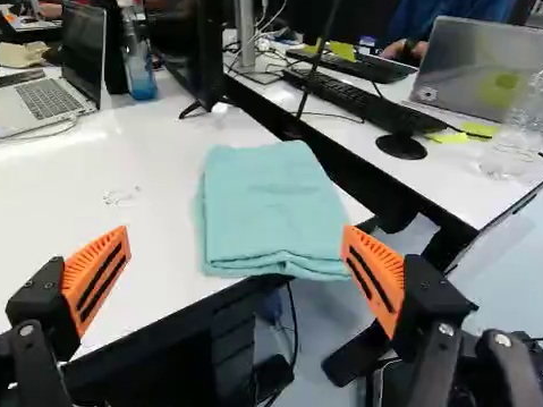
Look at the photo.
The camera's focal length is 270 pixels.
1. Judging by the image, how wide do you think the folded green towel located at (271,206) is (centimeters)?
21.4 centimeters wide.
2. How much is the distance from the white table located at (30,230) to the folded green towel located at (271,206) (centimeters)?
It comes to 33.2 centimeters.
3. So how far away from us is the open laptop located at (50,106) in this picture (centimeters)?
It's about 66.4 centimeters away.
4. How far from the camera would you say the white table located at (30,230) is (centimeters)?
That's 36.5 centimeters.
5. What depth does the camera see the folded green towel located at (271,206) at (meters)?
Approximately 0.386 meters.
